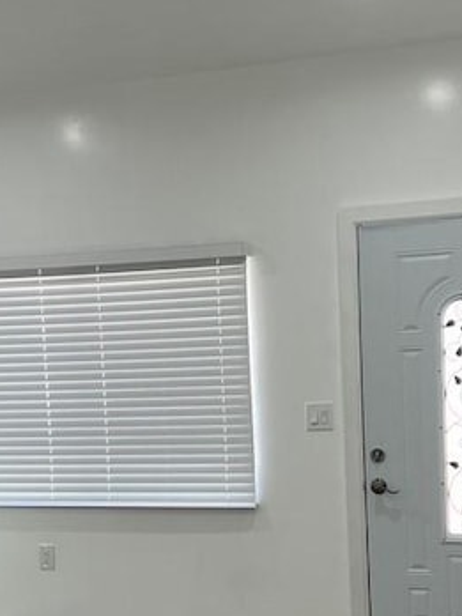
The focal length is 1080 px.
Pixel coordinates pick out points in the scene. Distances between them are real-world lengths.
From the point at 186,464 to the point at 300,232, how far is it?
116 centimetres

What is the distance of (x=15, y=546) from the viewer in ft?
16.9

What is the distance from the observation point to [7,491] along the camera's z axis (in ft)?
17.0

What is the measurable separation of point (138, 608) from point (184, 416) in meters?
0.93

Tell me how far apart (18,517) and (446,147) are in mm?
2609

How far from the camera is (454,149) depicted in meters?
4.54

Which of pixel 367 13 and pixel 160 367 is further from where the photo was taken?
pixel 160 367

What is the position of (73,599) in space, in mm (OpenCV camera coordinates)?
(-750, 1383, 5025)

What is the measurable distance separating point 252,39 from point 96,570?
247cm

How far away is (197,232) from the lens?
4.89 m

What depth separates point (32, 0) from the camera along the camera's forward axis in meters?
3.89

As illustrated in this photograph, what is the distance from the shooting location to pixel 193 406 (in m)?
4.87

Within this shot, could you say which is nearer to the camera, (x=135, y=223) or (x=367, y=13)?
(x=367, y=13)

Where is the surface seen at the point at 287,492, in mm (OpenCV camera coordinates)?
(251, 819, 4720)

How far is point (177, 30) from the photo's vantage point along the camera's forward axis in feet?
14.0

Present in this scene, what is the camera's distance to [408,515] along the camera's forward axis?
14.8ft

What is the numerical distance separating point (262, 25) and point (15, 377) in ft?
6.70

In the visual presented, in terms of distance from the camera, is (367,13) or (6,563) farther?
(6,563)

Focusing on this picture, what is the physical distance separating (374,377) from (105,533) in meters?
1.47

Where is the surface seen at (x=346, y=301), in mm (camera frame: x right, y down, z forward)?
(492, -22, 4630)

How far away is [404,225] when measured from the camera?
4.57m
